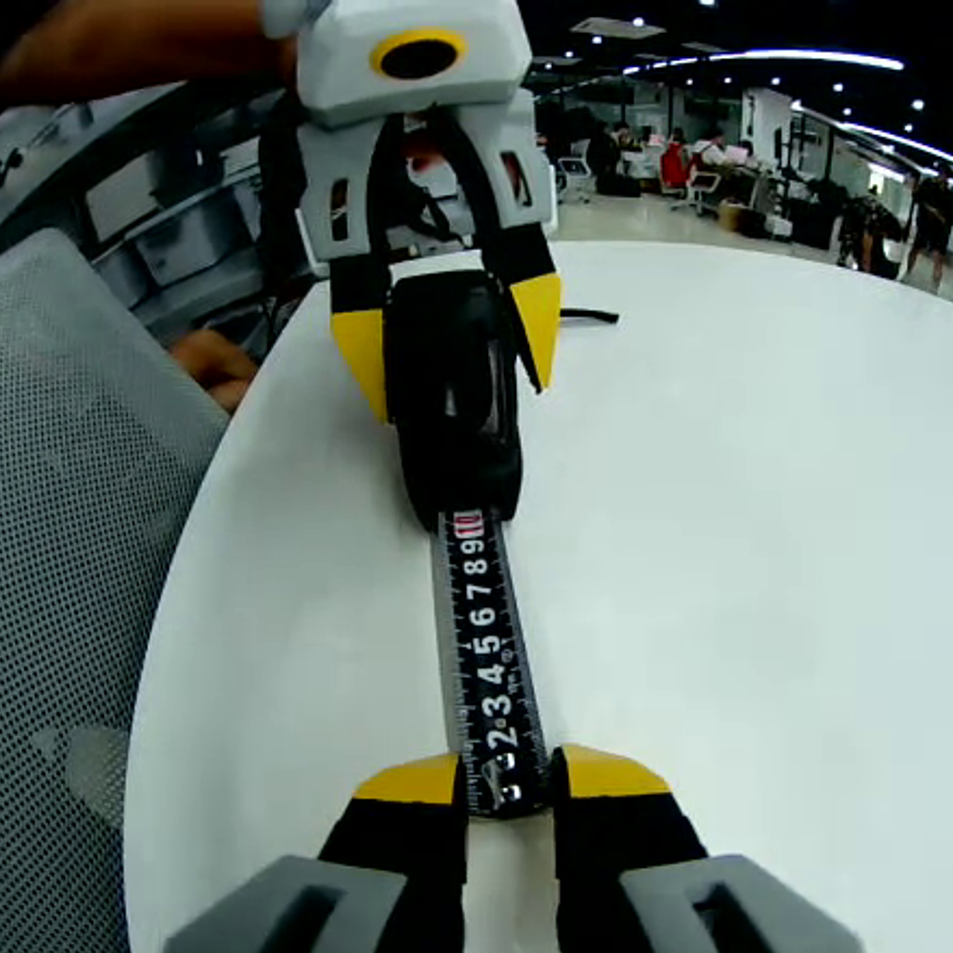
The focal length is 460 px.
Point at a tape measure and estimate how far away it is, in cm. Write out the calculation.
Position in the image: (491, 700)
Endpoints: (443, 673), (526, 655)
Size in the image = sqrt((526 - 443)^2 + (673 - 655)^2) = 85 px
Actual size ≈ 2.5 cm
Distance = focal length * actual size / size in the image = 460 * 2.5 / 85 = 13.5 cm
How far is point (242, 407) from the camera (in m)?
0.27
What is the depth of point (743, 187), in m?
3.15
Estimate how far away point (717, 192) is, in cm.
331.5
